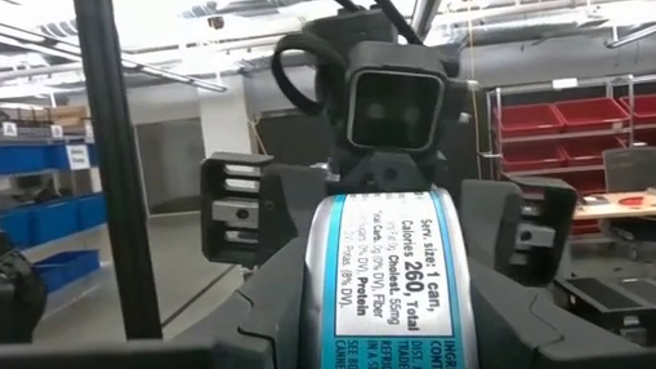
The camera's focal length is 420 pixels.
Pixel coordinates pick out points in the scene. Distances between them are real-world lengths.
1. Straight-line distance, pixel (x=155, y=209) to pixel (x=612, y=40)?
569cm.
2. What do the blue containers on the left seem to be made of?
Plastic
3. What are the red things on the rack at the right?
Red storage bins
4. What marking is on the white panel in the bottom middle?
It has printed nutrition information in black text, turned sideways.
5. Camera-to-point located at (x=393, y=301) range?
8cm.
